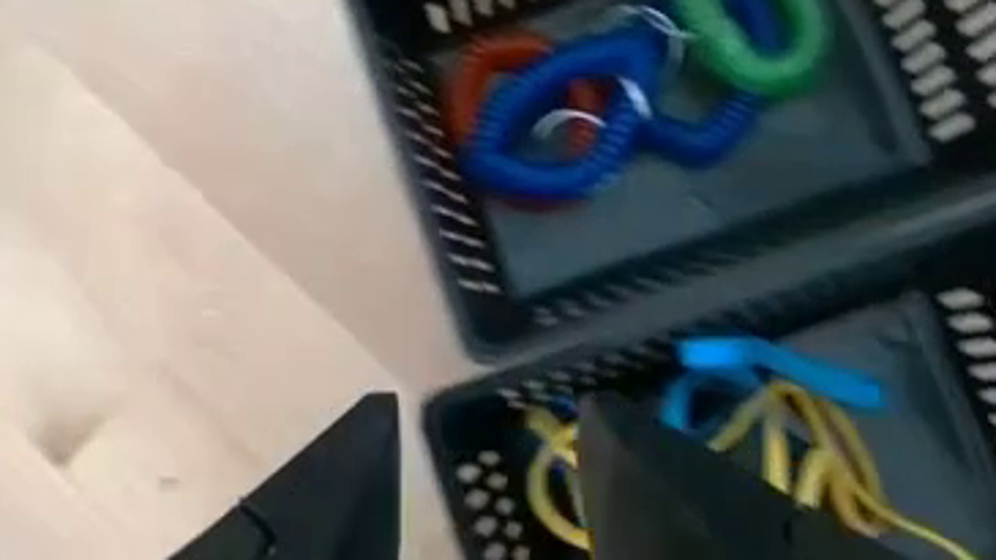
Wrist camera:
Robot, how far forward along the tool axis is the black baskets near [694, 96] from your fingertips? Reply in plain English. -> Ignoring sideways offset, the black baskets near [694, 96] is ahead of the fingertips along the gripper's pointing direction by 17.0cm.
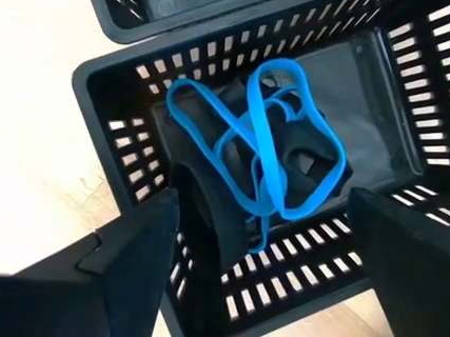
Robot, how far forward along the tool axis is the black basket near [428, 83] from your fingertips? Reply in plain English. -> Ignoring sideways offset, the black basket near [428, 83] is ahead of the fingertips along the gripper's pointing direction by 6.7cm.
